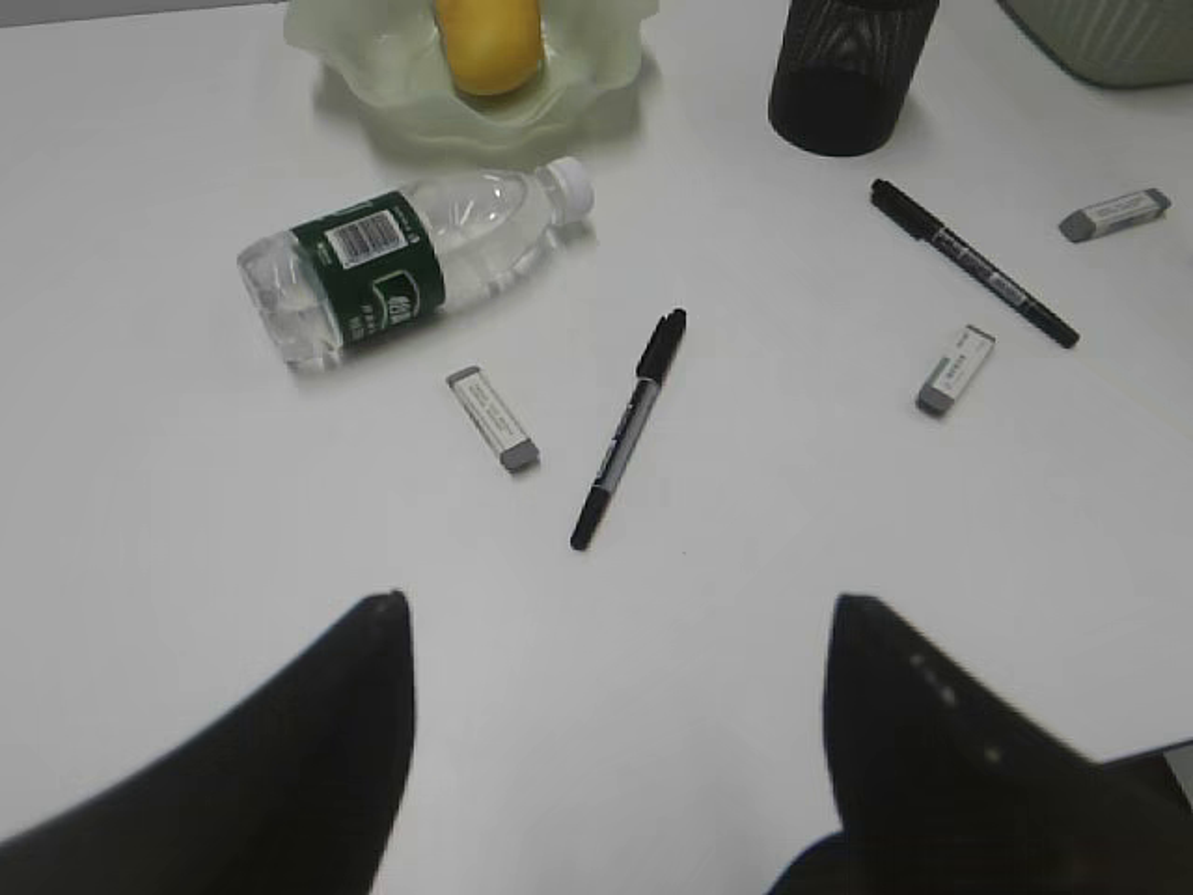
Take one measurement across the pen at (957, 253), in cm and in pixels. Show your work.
Physical size ≈ 13.5 cm
Edge pixels: (873, 186), (1073, 345)
Size in the image = √((1073 - 873)² + (345 - 186)²) = 256 px
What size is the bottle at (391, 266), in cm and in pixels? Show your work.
Physical size ≈ 17.3 cm
Edge pixels: (261, 315), (591, 192)
Size in the image = √((591 - 261)² + (315 - 192)²) = 352 px
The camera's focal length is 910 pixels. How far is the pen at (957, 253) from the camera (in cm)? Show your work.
Distance from the camera = focal length × physical size / size in the image = 910 × 13.5 / 256 = 48.0 cm
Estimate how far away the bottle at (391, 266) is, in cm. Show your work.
Distance from the camera = focal length × physical size / size in the image = 910 × 17.3 / 352 = 44.7 cm
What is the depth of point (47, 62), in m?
0.58
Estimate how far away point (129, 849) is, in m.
0.07
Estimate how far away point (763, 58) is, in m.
0.59
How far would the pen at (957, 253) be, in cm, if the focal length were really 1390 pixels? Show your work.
Distance from the camera = focal length × physical size / size in the image = 1390 × 13.5 / 256 = 73.3 cm
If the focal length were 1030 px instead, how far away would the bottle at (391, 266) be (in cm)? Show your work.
Distance from the camera = focal length × physical size / size in the image = 1030 × 17.3 / 352 = 50.6 cm
